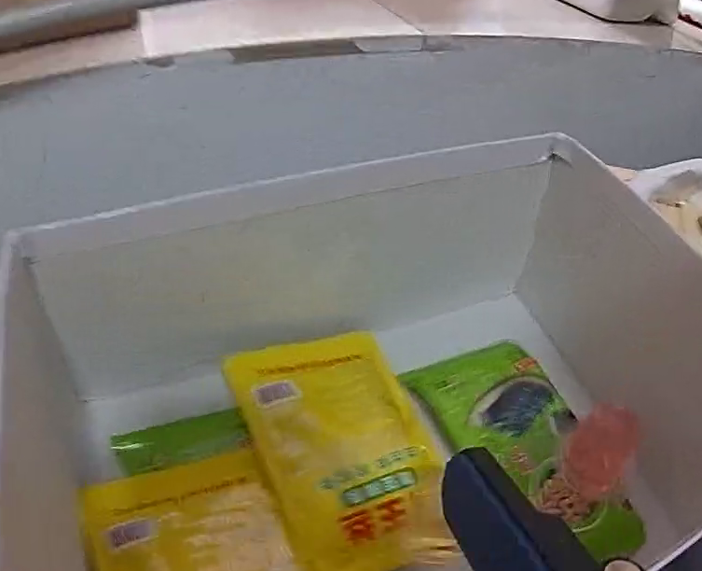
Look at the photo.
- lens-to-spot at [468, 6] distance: 0.464 m
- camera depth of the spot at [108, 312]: 0.252 m
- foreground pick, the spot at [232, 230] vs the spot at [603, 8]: The spot at [232, 230]
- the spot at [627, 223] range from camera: 0.271 m
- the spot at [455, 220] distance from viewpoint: 0.306 m
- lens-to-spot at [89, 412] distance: 0.278 m
